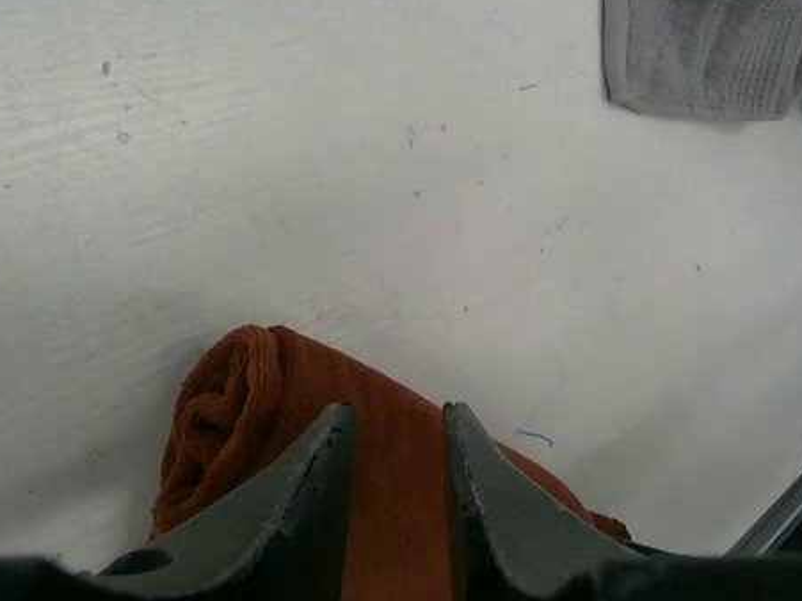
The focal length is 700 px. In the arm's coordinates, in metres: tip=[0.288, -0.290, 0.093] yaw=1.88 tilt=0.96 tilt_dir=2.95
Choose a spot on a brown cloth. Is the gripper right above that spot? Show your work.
Brown cloth: at (258, 388)
Going straight down, the gripper lands at: (311, 384)
Offset right in the picture ≈ -0.015 m
Offset up in the picture ≈ 0.000 m
Picture right, in the arm's axes = (cos(yaw), sin(yaw)) = (cos(1.88), sin(1.88)) = (-0.304, 0.953)
Picture up, in the arm's axes = (-sin(yaw), cos(yaw)) = (-0.953, -0.304)
Move = offset right × picture right + offset up × picture up = -0.015 × (-0.304, 0.953) + 0.000 × (-0.953, -0.304) = (0.005, -0.014) m
New position = tip + move = (0.288, -0.290) + (0.005, -0.014) = (0.293, -0.304) m
Distance to move = √(0.005² + (-0.014)²) = 0.015 m
Lined up (within 0.02 m)? 0.015 < 0.02, so yes
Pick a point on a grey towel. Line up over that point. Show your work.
Grey towel: at (724, 29)
Going straight down, the gripper lands at: (311, 384)
Offset right in the picture ≈ 0.225 m
Offset up in the picture ≈ 0.145 m
Picture right, in the arm's axes = (cos(yaw), sin(yaw)) = (cos(1.88), sin(1.88)) = (-0.304, 0.953)
Picture up, in the arm's axes = (-sin(yaw), cos(yaw)) = (-0.953, -0.304)
Move = offset right × picture right + offset up × picture up = 0.225 × (-0.304, 0.953) + 0.145 × (-0.953, -0.304) = (-0.207, 0.170) m
New position = tip + move = (0.288, -0.290) + (-0.207, 0.170) = (0.081, -0.120) m
Distance to move = √((-0.207)² + 0.170²) = 0.268 m
Lined up already (within 0.02 m)? 0.268 ≥ 0.02, so no
